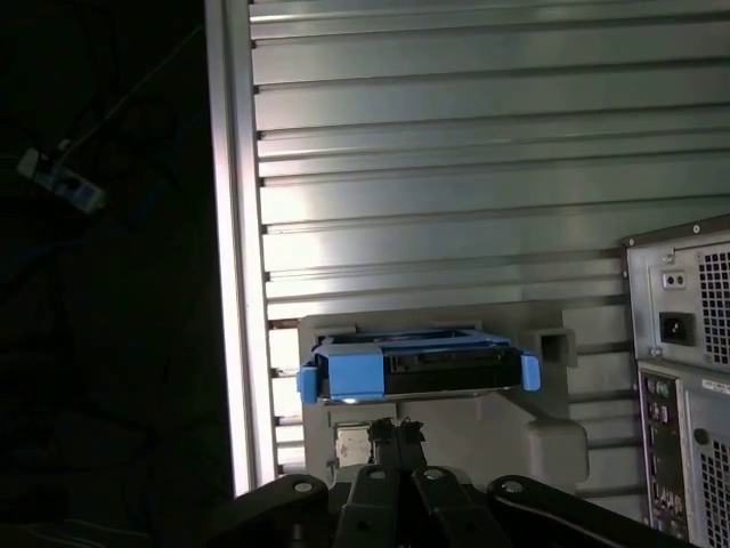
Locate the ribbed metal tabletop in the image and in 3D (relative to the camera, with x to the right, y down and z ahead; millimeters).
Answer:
[456, 171], at (77, -90, 379)

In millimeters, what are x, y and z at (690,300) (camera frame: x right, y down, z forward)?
(233, 15, 319)

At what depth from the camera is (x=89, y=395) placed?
1.158 m

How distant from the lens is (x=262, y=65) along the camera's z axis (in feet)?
1.246

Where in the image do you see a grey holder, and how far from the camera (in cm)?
(491, 434), 36.5 cm

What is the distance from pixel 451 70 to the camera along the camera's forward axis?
0.382 m

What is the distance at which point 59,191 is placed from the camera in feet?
3.841

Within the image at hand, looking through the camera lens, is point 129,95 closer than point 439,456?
No

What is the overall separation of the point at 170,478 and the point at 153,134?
2.978 feet

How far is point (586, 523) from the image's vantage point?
9.2 cm

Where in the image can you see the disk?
(439, 370)

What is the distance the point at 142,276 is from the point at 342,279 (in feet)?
3.211

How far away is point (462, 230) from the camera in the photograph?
0.377 metres

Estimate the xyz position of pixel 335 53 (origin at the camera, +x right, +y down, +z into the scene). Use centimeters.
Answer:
(-2.4, -19.2, 38.1)

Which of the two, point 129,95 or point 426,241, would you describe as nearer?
point 426,241

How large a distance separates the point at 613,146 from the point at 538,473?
11.37 inches

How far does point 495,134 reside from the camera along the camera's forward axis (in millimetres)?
381

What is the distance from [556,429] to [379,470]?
15.1cm

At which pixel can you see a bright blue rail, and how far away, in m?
(348,375), 0.214 m

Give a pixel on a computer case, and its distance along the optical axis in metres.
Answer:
(684, 389), 0.312 metres

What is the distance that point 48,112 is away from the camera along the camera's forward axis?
3.875 feet

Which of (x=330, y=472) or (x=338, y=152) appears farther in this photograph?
(x=338, y=152)
